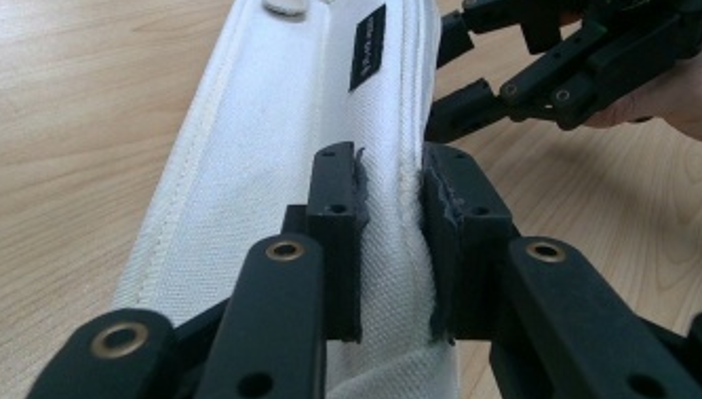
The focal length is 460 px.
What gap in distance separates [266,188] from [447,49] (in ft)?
0.408

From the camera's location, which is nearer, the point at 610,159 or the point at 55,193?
the point at 55,193

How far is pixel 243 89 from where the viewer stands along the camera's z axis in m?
0.220

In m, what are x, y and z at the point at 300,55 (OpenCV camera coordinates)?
(-0.026, -0.075, 0.238)

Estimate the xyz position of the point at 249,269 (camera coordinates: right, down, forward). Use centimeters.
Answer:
(-1.6, 1.1, 7.2)

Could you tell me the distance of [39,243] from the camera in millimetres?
161

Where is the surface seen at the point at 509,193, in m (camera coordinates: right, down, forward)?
(0.088, -0.004, 0.252)

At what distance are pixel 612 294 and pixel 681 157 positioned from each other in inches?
13.69

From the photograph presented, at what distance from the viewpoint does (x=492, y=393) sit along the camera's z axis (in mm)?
178

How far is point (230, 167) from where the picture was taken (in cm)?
19.3

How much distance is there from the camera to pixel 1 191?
0.168m

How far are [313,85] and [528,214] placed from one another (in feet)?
0.438

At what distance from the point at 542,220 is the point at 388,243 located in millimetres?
177

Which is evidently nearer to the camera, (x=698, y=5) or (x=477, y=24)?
(x=698, y=5)

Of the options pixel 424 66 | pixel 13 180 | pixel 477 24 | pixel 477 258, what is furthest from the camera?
pixel 477 24

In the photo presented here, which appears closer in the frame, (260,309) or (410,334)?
(260,309)

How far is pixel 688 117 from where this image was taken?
20.6 centimetres

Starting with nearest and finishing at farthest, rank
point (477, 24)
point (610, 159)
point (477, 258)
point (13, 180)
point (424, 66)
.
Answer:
point (477, 258) < point (424, 66) < point (13, 180) < point (477, 24) < point (610, 159)

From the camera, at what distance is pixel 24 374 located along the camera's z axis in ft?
0.452

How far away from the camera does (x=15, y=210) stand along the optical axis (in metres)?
0.166

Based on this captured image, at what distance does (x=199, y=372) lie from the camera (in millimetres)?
67

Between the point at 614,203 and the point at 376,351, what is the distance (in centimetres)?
24.2

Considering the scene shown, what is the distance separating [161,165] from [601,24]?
0.635 feet
